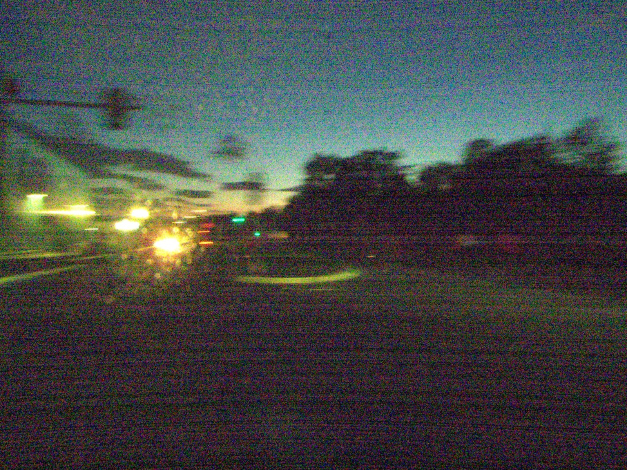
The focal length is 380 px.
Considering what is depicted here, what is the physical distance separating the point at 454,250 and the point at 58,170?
161ft

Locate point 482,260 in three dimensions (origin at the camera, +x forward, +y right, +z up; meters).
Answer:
(23.86, 10.32, -1.52)

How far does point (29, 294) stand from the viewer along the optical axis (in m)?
10.1

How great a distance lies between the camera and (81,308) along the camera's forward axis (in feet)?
26.4

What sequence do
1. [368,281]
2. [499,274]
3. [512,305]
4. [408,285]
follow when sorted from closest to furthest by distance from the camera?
[512,305]
[408,285]
[368,281]
[499,274]

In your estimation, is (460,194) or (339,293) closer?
(339,293)

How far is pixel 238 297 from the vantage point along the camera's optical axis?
9247 mm

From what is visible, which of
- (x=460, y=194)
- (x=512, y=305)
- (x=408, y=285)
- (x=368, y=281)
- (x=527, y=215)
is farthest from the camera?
(x=460, y=194)

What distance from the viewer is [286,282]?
11.5 meters

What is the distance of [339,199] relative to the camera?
53384mm

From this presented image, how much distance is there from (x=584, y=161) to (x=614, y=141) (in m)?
2.04

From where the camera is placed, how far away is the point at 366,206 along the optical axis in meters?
53.6

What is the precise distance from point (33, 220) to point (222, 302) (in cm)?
4315

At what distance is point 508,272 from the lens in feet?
58.7

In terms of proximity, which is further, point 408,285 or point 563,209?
point 563,209

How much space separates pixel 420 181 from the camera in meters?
68.5

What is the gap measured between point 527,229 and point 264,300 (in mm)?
23661

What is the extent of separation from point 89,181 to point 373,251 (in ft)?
179

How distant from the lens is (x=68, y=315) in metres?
7.45

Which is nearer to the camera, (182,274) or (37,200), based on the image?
(182,274)

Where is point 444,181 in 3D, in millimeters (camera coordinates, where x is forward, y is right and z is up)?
(62495, 20924, 8236)

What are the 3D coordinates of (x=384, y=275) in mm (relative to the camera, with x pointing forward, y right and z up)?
(14408, 2631, -1438)

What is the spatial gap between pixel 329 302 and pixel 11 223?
130 feet
